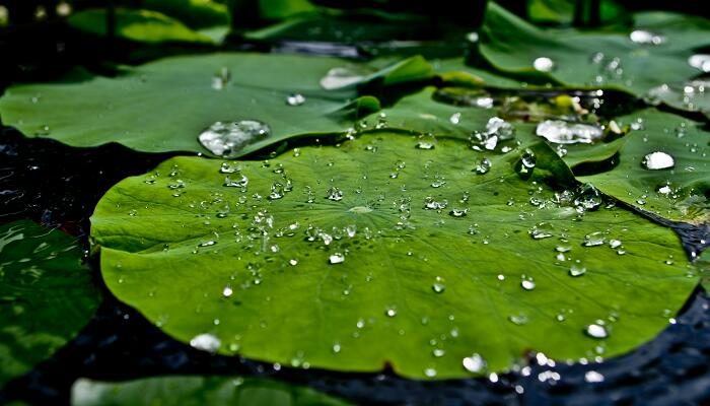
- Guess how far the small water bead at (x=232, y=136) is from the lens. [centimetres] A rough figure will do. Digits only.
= 64
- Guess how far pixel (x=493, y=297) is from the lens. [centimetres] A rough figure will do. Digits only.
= 47
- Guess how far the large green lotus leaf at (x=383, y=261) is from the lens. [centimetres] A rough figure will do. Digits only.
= 49
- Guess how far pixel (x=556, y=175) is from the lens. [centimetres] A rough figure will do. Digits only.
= 57
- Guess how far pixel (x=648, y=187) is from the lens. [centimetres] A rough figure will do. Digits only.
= 58
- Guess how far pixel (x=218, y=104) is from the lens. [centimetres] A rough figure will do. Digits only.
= 69
